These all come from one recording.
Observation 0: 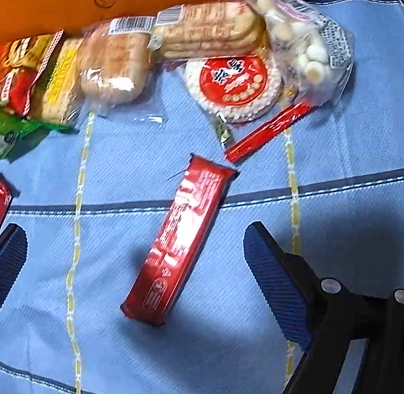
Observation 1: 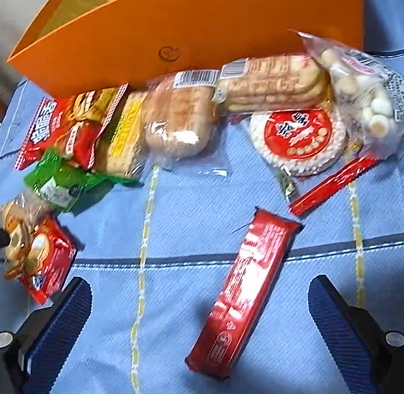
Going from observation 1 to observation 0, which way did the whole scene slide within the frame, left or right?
Left.
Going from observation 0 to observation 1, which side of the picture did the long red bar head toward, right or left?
Right.
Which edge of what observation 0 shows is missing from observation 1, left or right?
Right.
